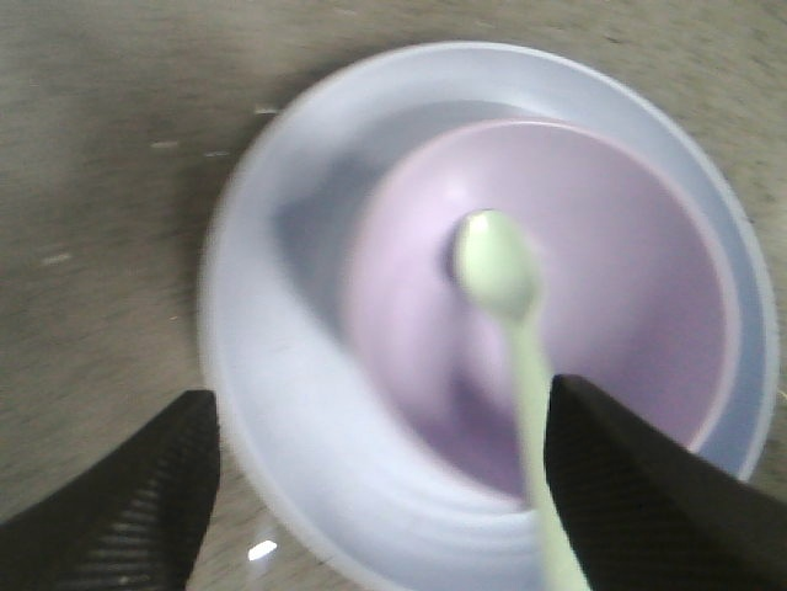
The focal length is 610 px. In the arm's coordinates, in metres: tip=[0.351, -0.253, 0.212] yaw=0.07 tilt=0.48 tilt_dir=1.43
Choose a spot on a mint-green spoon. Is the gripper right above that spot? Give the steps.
Mint-green spoon: pixel (496, 267)
Spot straight below the gripper: (339, 373)
Gap right in the picture ≈ 0.060 m
Gap up in the picture ≈ 0.043 m
Picture right, in the arm's axes = (cos(yaw), sin(yaw)) = (cos(0.07), sin(0.07)) = (0.998, 0.070)
Picture up, in the arm's axes = (-sin(yaw), cos(yaw)) = (-0.070, 0.998)
Move = gap right × picture right + gap up × picture up = 0.060 × (0.998, 0.070) + 0.043 × (-0.070, 0.998) = (0.057, 0.047) m
Target = tip + move = (0.351, -0.253) + (0.057, 0.047) = (0.408, -0.206) m
Distance to move = √(0.057² + 0.047²) = 0.074 m
Lined up (within 0.02 m)? 0.074 ≥ 0.02, so no
